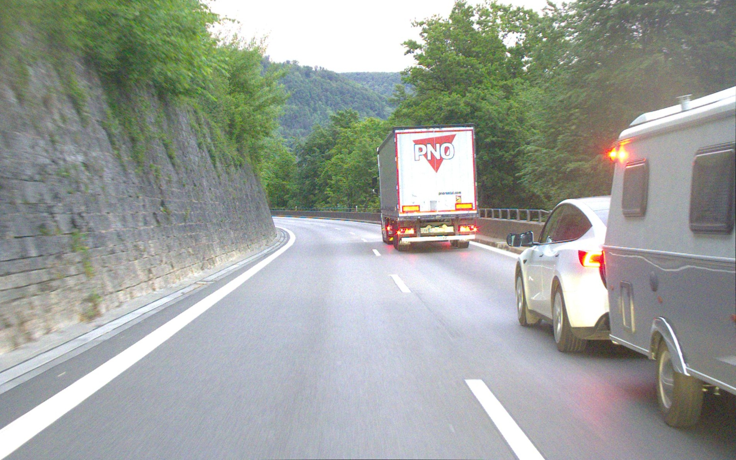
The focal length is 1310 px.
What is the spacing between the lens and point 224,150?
146 ft

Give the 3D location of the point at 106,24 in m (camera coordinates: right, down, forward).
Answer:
(-4.68, -3.60, 23.73)

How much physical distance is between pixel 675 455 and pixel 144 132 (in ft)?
67.5

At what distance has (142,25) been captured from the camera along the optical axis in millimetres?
25688

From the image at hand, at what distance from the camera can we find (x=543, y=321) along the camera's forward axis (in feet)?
49.5

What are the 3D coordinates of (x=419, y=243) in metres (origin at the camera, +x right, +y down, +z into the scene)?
(1.77, 0.59, 42.82)

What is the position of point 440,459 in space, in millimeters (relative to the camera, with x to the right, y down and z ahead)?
(458, 1415, 8007)

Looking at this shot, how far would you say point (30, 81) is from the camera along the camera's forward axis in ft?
59.9

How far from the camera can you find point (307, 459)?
8.06 meters

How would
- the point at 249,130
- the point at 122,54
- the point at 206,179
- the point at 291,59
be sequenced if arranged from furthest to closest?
the point at 291,59 → the point at 249,130 → the point at 206,179 → the point at 122,54

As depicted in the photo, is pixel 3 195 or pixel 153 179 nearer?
pixel 3 195

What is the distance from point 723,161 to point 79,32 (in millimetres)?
15888

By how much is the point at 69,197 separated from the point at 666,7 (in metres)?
47.5

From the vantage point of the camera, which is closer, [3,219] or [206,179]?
[3,219]

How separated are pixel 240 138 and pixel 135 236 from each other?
31.5 metres

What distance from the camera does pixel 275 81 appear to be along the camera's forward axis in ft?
195

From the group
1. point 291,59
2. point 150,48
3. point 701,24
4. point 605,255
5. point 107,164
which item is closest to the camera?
point 605,255

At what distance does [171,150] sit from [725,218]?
2485 cm

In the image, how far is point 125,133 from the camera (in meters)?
24.7

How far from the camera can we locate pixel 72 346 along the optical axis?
15037 millimetres

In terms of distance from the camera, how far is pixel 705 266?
7.95m

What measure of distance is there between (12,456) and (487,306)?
13.2 metres

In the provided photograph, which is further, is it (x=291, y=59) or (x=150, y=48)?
(x=291, y=59)
